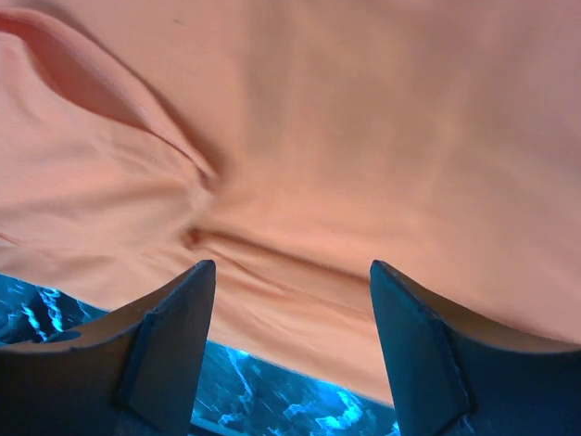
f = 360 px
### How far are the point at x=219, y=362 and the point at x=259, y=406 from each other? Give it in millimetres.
63 mm

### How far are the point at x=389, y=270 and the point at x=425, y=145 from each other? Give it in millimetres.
76 mm

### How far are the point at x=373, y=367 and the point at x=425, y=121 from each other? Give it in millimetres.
176 mm

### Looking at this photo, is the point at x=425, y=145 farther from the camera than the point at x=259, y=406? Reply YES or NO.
NO

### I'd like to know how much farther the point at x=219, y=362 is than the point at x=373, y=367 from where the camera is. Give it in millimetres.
59 mm

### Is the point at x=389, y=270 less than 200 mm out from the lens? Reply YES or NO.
YES

